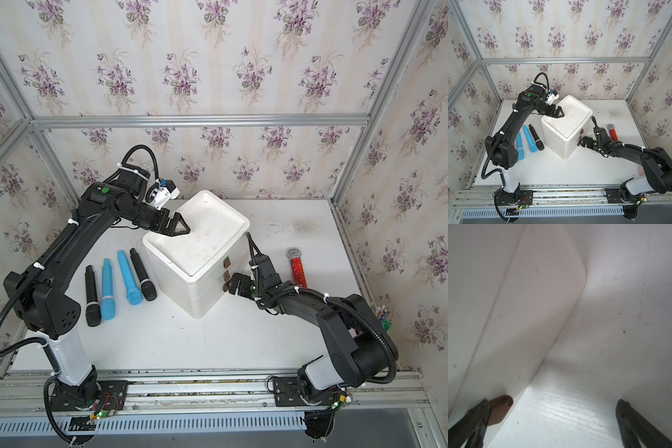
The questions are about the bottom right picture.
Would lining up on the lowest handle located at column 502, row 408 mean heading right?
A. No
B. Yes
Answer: A
